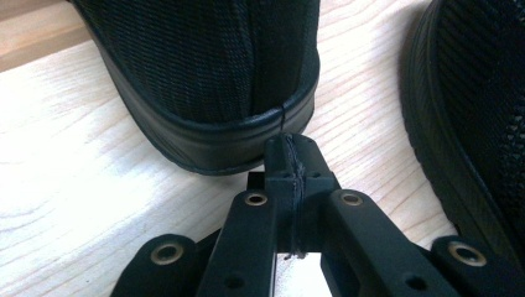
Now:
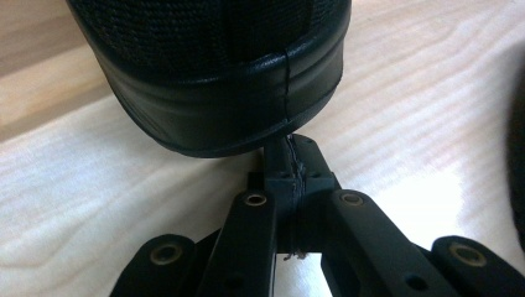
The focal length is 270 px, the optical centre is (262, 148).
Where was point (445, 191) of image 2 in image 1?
[350, 106]
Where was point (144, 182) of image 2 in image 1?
[109, 102]
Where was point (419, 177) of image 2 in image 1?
[329, 97]
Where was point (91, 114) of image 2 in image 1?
[68, 55]
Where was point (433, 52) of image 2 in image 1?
[341, 12]
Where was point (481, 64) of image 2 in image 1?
[378, 21]
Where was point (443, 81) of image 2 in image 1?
[349, 31]
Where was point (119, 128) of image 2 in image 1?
[91, 64]
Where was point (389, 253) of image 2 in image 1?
on the gripper
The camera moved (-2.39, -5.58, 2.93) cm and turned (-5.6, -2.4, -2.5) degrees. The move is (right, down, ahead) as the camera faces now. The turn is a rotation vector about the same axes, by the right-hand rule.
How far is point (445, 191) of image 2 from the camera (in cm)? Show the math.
In image 1: (350, 106)
Lens distortion: small
With the camera's turn undone = (350, 106) rotated by (5.6, 2.4, 2.5) degrees = (367, 82)
Shift in y = 82 - 191 = -109 px
Pixels from centre = 82 - 148 = -66 px
Depth = (focal length * move down - pixels from centre * move ahead) / shift = (270 * (-5.58) - (-66) * 2.93) / (-109) = (-1506.6 - (-193.38)) / (-109) = -1313.22 / (-109) = 12.0 cm
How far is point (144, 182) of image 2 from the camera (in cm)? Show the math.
In image 1: (109, 102)
Lens distortion: small
With the camera's turn undone = (109, 102) rotated by (5.6, 2.4, 2.5) degrees = (123, 69)
Shift in y = 69 - 182 = -113 px
Pixels from centre = 69 - 148 = -79 px
Depth = (focal length * move down - pixels from centre * move ahead) / shift = (270 * (-5.58) - (-79) * 2.93) / (-113) = (-1506.6 - (-231.47)) / (-113) = -1275.13 / (-113) = 11.3 cm
